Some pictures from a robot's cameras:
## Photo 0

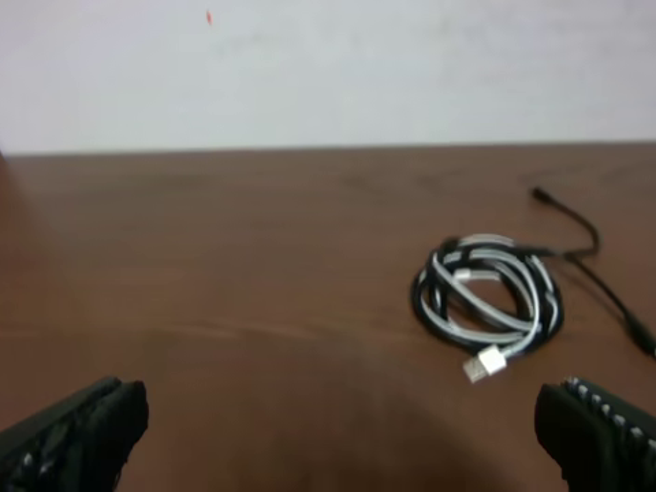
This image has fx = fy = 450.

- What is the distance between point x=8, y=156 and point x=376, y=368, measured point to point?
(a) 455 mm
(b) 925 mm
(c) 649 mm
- c
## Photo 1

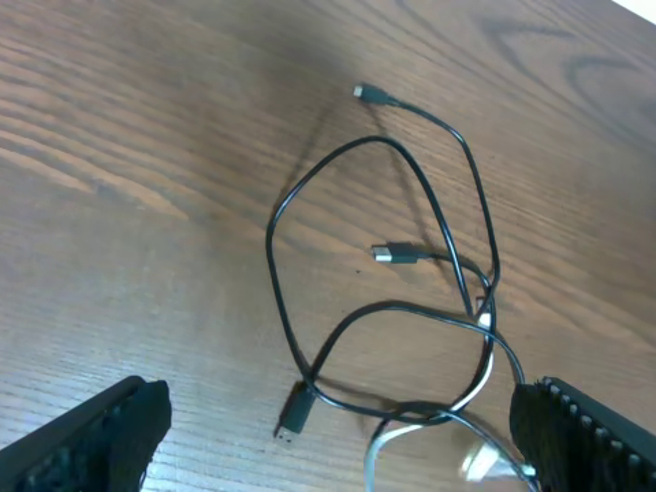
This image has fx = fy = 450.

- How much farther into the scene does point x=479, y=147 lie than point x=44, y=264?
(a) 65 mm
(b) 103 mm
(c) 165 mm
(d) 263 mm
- b
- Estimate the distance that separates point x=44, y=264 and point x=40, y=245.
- 12 mm.
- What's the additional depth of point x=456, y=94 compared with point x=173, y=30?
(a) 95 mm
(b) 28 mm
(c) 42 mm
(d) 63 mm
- d
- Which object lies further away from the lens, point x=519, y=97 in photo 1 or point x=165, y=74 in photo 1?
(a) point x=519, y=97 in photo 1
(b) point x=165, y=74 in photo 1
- a
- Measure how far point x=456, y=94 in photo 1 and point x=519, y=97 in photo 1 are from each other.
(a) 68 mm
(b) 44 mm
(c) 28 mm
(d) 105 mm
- a
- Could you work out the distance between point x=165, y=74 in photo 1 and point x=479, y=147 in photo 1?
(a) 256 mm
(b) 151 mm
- a
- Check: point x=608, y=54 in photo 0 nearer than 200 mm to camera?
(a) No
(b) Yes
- a
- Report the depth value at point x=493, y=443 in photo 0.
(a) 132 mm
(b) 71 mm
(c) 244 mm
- c
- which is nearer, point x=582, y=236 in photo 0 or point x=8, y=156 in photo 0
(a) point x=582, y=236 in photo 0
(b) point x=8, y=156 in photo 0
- a
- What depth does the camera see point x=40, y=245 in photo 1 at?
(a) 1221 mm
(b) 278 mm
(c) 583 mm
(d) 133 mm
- b
